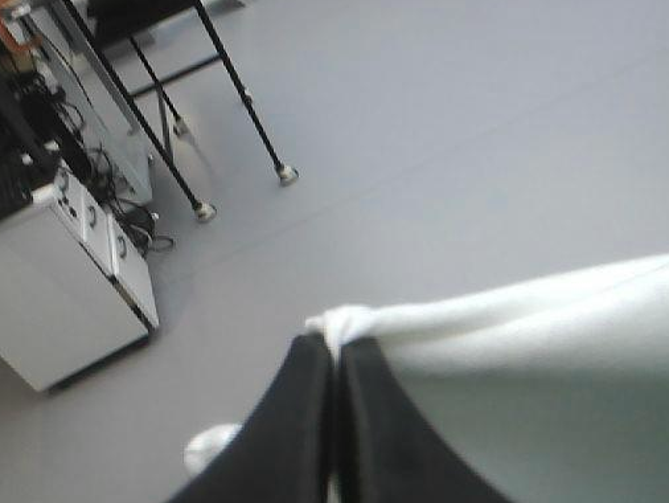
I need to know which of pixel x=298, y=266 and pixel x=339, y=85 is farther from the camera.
Looks like pixel x=339, y=85.
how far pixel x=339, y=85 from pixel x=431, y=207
Somewhere around 1.20 m.
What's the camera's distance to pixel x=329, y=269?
I'd say 2.07 m.
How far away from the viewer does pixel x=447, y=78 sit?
Approximately 2.74 m.
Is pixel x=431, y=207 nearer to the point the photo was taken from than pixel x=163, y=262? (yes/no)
yes
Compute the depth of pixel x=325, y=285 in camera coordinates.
Pixel x=325, y=285 sits about 2.01 m away.
